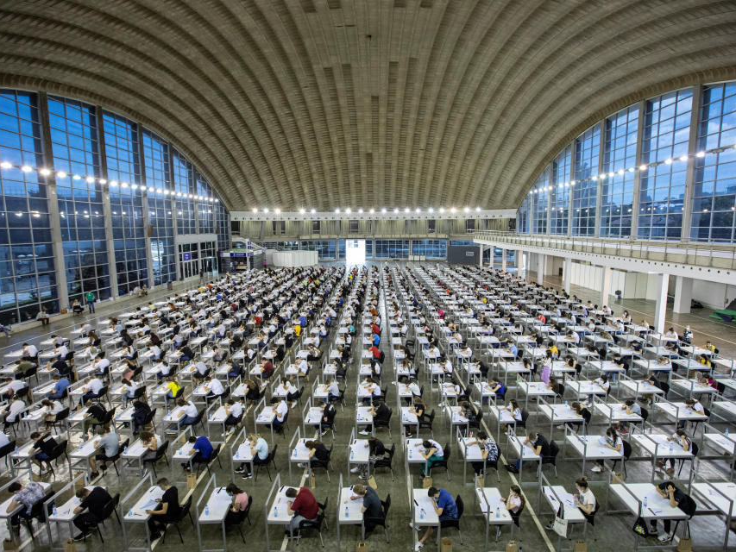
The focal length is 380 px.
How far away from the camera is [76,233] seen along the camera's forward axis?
83.0ft

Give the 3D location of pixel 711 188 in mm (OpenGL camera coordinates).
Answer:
(20307, 5167, -21924)

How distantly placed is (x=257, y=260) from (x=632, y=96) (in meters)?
41.6

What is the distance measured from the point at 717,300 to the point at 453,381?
23.9 meters

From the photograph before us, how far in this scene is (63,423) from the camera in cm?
1084

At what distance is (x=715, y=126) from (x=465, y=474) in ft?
87.1

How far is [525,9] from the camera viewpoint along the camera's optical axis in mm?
24746

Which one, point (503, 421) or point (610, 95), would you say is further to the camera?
point (610, 95)

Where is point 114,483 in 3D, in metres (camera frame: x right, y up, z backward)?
(-5.39, -4.42, -8.25)

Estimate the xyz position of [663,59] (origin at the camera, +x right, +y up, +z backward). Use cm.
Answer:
(1863, 1368, -2349)

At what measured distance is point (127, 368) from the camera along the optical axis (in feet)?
41.1

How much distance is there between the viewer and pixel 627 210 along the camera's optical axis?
95.9ft

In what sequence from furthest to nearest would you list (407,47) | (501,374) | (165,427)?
(407,47)
(501,374)
(165,427)

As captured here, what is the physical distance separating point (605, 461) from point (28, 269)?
92.1 feet

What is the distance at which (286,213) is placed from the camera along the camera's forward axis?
173 ft

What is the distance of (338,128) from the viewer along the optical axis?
42.0 m

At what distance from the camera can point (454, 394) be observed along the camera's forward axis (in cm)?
1040

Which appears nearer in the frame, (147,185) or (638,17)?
(638,17)

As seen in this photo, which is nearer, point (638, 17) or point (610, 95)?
point (638, 17)

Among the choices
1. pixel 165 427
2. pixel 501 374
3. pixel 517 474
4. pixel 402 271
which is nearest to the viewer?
pixel 517 474

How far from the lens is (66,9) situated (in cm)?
2046

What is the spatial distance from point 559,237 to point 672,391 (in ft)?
66.8

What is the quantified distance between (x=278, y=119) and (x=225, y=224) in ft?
56.2
